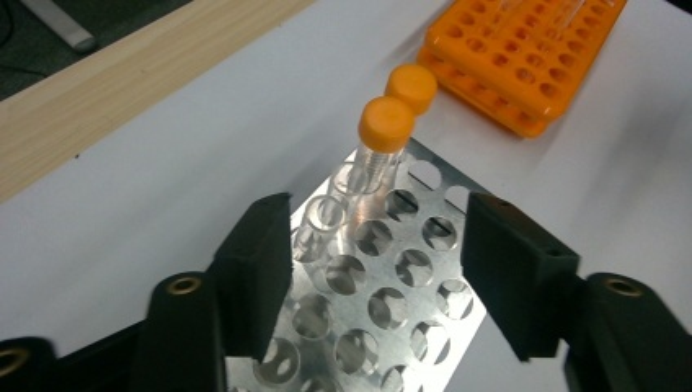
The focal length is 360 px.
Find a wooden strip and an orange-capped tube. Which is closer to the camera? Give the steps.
Wooden strip: pixel (66, 111), depth ≈ 28.3 cm
Orange-capped tube: pixel (412, 84), depth ≈ 14.7 cm
Depths: 14.7 < 28.3
Closer: orange-capped tube
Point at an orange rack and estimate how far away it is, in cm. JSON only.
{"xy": [510, 51], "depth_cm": 29.4}
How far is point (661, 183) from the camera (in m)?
0.312
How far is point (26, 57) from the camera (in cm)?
106.0
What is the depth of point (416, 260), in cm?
17.1
